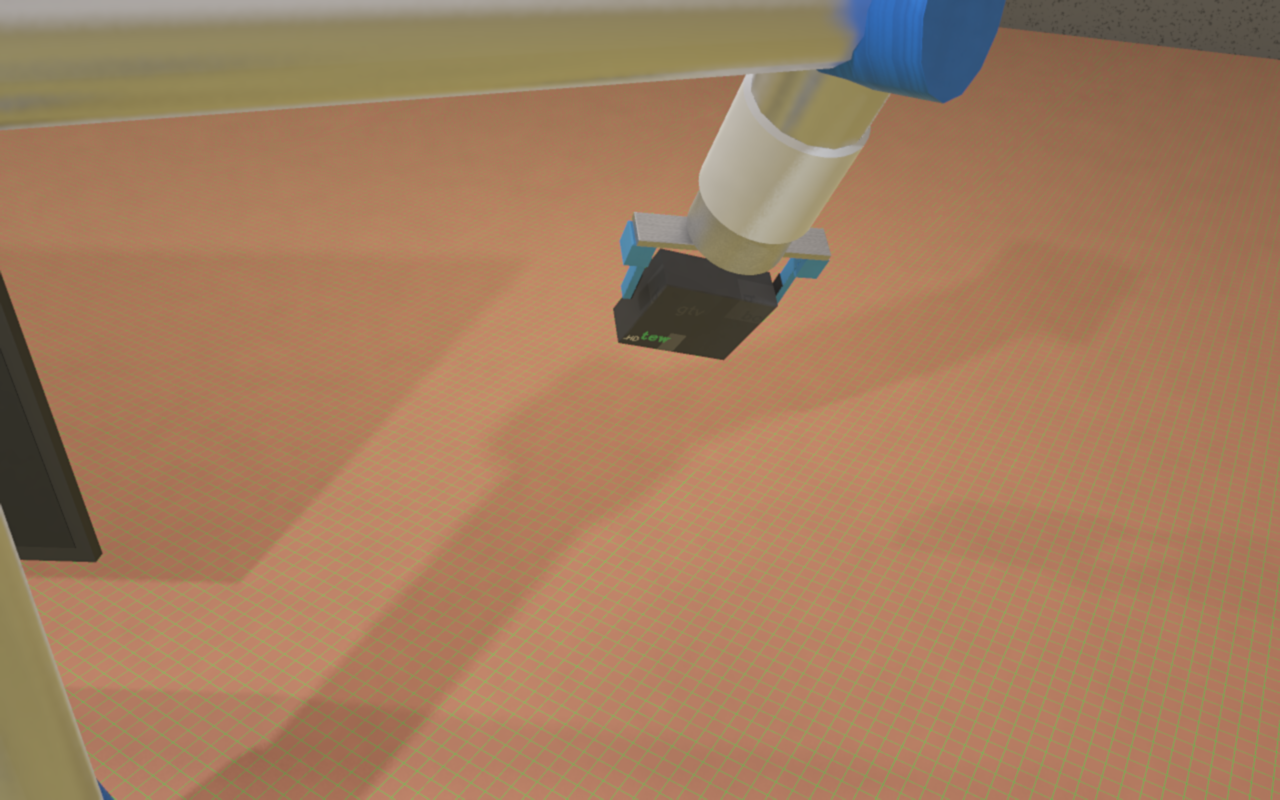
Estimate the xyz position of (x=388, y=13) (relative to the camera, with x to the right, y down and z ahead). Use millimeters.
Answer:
(-79, -122, 315)

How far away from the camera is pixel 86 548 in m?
0.589

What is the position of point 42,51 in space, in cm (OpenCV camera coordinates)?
(-16.1, -9.4, 27.0)

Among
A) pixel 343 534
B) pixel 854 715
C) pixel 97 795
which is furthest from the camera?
pixel 343 534

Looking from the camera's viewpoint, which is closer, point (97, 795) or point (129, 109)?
point (129, 109)

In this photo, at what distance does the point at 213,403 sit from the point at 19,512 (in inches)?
15.05

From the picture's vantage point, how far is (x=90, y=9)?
0.891ft

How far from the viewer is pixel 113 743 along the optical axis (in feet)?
2.021

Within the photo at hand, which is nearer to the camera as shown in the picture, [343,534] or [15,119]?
[15,119]

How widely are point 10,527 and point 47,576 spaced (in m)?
0.187

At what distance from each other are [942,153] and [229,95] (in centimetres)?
145.5

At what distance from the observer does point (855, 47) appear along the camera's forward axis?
44.0 cm

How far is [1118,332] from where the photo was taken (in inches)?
42.56

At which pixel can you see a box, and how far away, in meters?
(693, 307), 0.648 meters

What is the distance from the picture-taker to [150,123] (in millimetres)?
1715

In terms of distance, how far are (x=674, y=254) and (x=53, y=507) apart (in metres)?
0.395

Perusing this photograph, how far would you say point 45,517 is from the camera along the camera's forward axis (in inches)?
22.73

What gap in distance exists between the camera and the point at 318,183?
1.466 m
